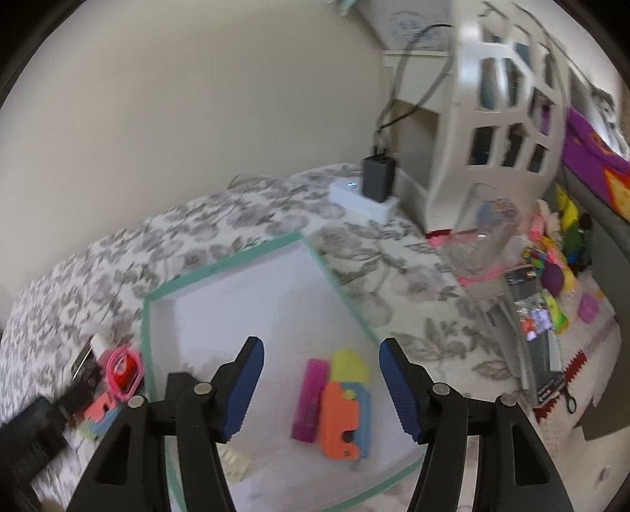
I'm trying to figure out if the spot at pixel (x=382, y=199) or the spot at pixel (x=196, y=213) is closer to the camera. Which? The spot at pixel (x=382, y=199)
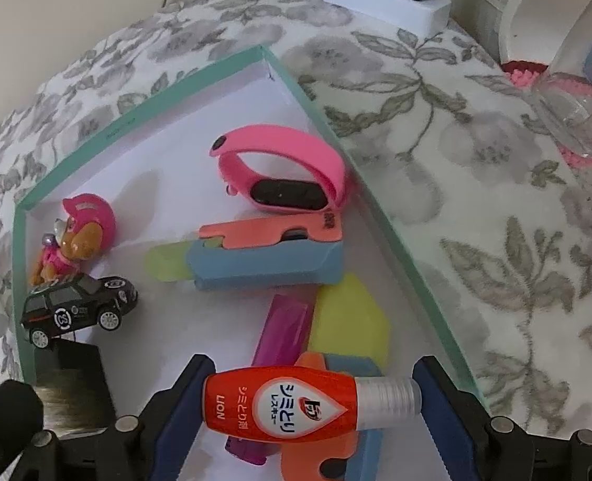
I'm trying to figure out if the spot at pixel (x=151, y=23) or the spot at pixel (x=420, y=251) is closer to the camera. Which? The spot at pixel (x=420, y=251)
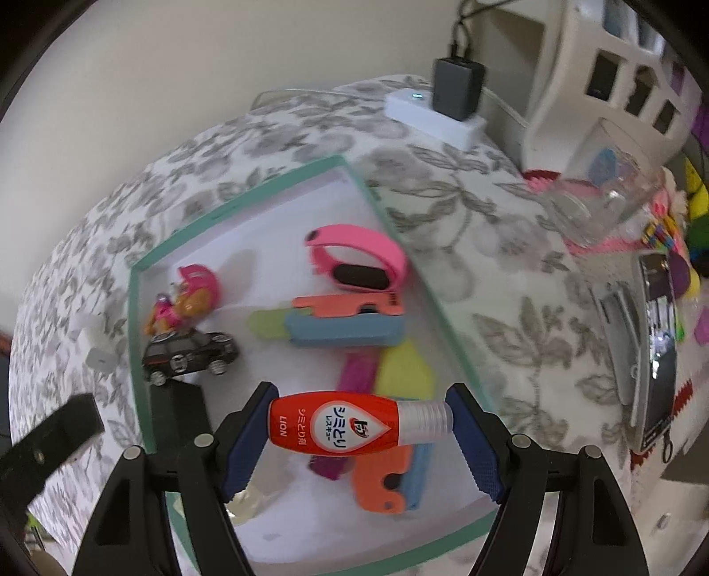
I'm trying to figure out if the spot at pixel (x=189, y=236) or the spot at pixel (x=254, y=485) is closer to the camera. Which? The spot at pixel (x=254, y=485)
